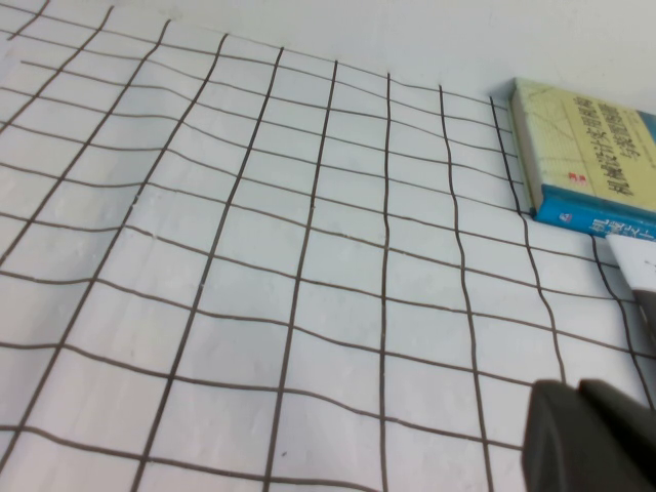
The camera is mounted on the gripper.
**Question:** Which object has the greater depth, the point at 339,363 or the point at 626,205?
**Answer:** the point at 626,205

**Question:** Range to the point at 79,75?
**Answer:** 445 millimeters

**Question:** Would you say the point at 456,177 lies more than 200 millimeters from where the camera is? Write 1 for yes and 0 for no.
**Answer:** 1

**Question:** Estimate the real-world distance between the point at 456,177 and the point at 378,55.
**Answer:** 164 millimeters

